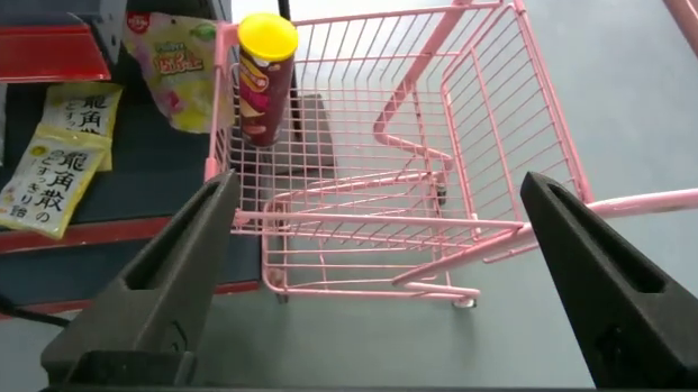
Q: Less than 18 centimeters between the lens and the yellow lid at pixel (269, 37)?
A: no
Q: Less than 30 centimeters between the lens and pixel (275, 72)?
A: no
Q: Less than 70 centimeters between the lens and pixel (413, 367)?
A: no
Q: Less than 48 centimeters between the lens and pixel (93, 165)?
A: no
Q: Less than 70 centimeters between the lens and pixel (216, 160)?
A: yes
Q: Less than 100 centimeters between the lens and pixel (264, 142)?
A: yes
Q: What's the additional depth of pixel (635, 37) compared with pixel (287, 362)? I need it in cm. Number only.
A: 61.2
